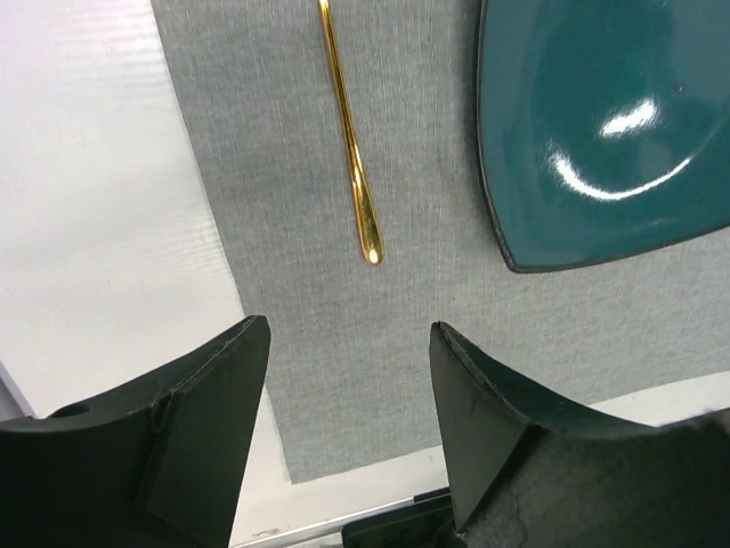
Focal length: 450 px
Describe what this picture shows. Two dark gripper fingers reach over a grey cloth on a white surface, with a shiny gold utensil handle and part of a glossy dark teal plate lying on the cloth.
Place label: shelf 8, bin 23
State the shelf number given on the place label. The label gives shelf 8.
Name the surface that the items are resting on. They are resting on a grey cloth laid over a white surface.
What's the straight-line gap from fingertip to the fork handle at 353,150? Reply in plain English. Approximately 11.0 cm.
